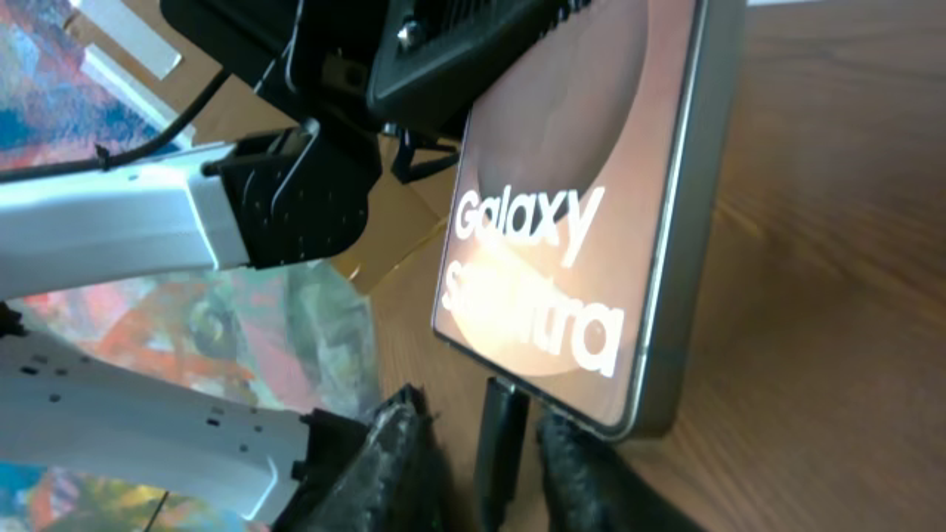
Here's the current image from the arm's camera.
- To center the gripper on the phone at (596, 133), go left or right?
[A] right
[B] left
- A
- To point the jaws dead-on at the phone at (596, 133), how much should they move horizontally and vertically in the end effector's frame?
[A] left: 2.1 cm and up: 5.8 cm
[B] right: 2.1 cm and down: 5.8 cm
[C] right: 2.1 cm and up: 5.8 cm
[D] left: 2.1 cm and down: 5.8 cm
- C
